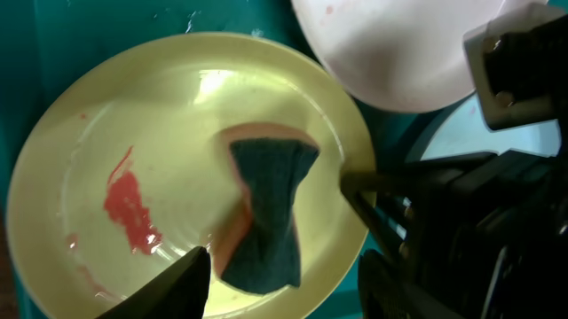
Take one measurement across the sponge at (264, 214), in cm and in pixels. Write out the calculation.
True size ≈ 9.5 cm
Edge pixels: (259, 294), (271, 123)
Size in the image = sqrt((271 - 259)^2 + (294 - 123)^2) = 171 px
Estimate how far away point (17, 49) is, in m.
0.119
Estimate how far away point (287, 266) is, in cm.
16.1
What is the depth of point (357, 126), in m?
0.171
